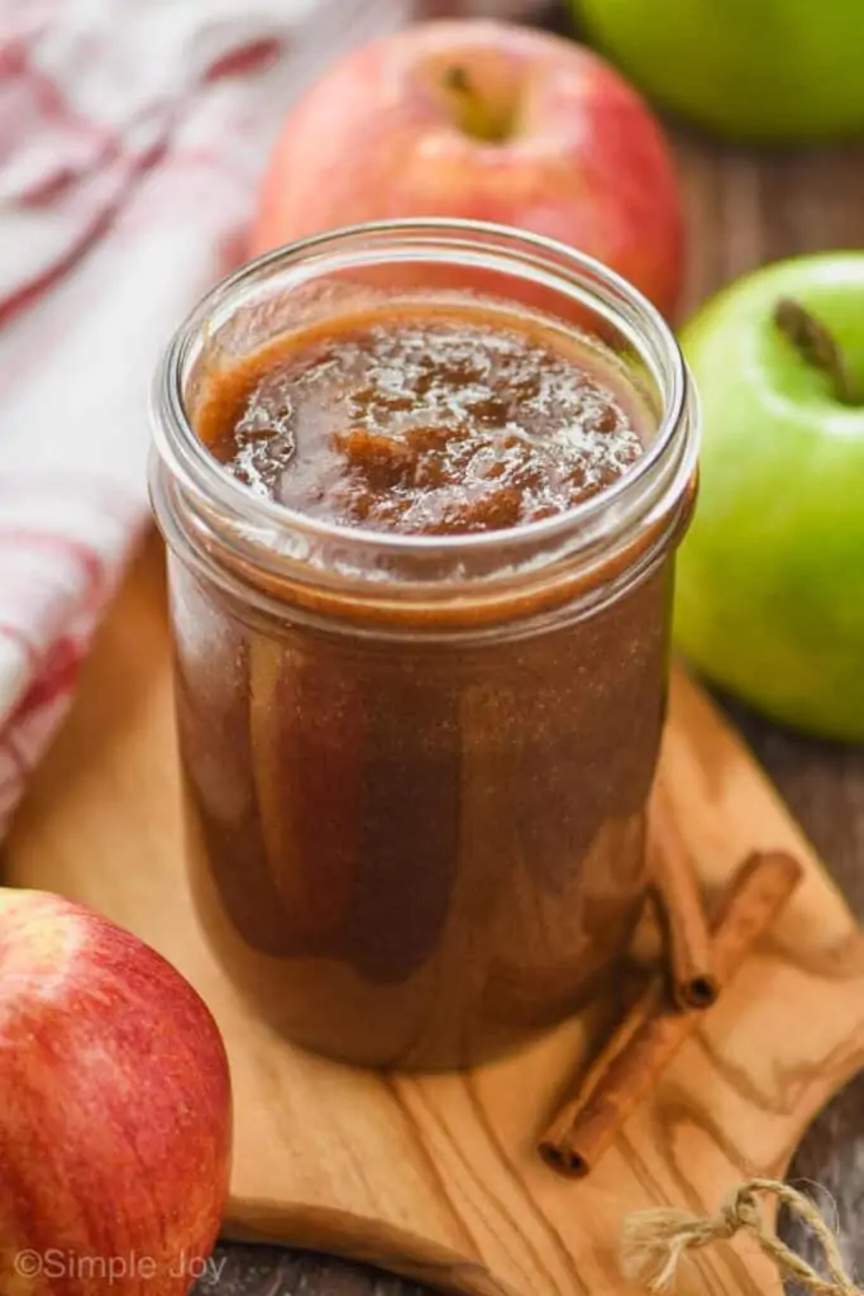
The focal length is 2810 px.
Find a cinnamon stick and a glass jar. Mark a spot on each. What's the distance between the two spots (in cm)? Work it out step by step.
Cinnamon stick: pixel (663, 1020), depth ≈ 41.5 cm
Glass jar: pixel (418, 687), depth ≈ 36.3 cm
Offset across the image ≈ 6.1 cm
Depth offset = 41.5 - 36.3 = 5.2 cm
Straight-line distance = √(offset across the image² + depth offset²) = √(6.1² + 5.2²) = 8.0 cm
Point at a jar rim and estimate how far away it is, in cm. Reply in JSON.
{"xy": [386, 249], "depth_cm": 41.1}
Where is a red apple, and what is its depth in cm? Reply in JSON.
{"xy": [482, 147], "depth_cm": 50.5}
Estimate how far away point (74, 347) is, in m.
0.496
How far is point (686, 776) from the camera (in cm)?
45.8
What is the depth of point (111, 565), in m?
0.454
